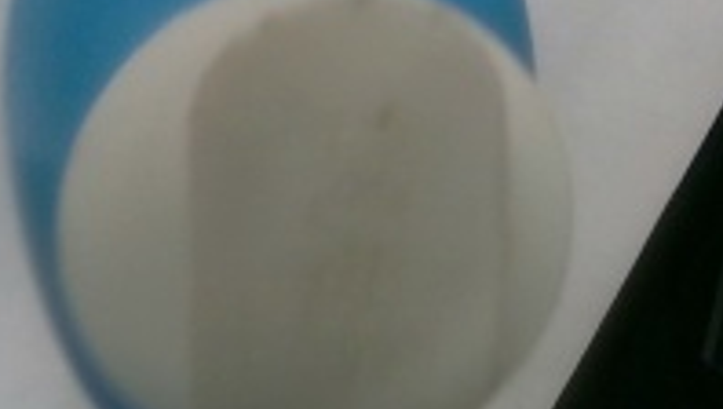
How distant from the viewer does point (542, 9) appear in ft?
0.796

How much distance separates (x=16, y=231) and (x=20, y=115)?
0.037m

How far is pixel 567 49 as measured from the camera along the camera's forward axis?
24.8 centimetres

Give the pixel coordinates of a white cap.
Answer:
[315, 220]

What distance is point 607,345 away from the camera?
314 millimetres

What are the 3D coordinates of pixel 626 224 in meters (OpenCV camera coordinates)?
(0.082, 0.006, 0.267)

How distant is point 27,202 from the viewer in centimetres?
22.7

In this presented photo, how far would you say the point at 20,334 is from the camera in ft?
0.780

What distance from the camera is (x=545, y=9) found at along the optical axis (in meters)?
0.243

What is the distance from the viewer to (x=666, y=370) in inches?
13.06

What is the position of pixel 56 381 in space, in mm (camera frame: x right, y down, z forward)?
(-98, 57, 245)

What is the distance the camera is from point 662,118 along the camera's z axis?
260mm
